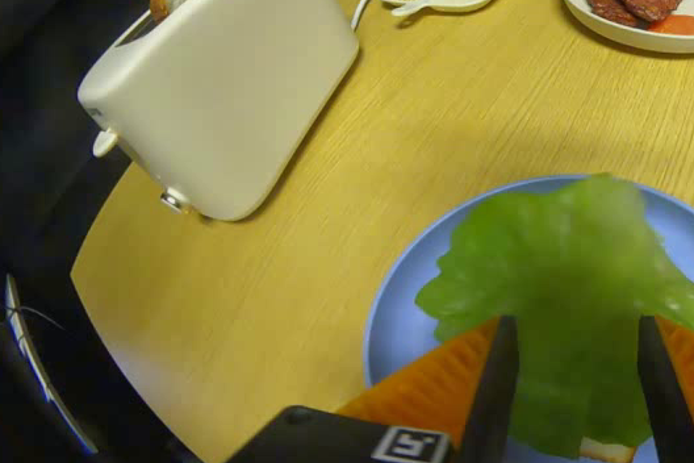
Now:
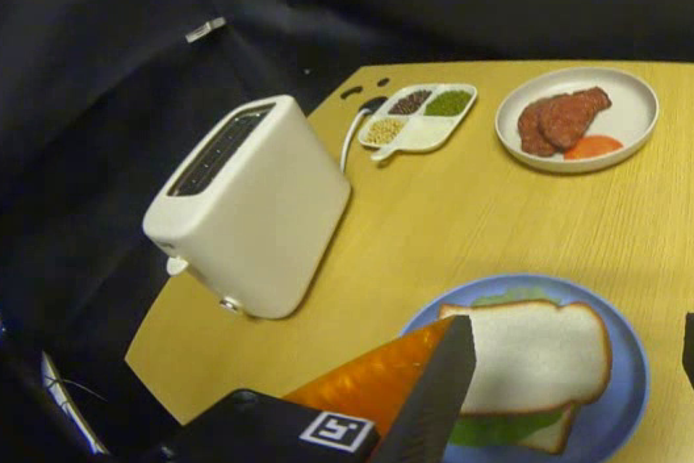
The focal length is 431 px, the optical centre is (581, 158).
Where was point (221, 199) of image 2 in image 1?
[171, 41]
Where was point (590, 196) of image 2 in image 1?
[683, 83]
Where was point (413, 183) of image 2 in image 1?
[442, 46]
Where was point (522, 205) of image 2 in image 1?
[591, 87]
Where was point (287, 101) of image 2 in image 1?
out of view
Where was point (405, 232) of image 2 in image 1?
[424, 108]
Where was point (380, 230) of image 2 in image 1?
[390, 105]
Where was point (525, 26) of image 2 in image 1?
out of view
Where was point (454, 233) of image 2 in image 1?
[492, 114]
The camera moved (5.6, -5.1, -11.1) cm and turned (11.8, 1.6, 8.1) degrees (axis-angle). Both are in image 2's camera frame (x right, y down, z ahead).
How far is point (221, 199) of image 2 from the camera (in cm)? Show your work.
Same point in image 1: (171, 41)
Lens distortion: too large to triangulate
Depth by eye ≈ 26.3 cm
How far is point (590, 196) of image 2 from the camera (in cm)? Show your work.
Same point in image 1: (683, 83)
Lens distortion: too large to triangulate
Depth by eye ≈ 44.7 cm
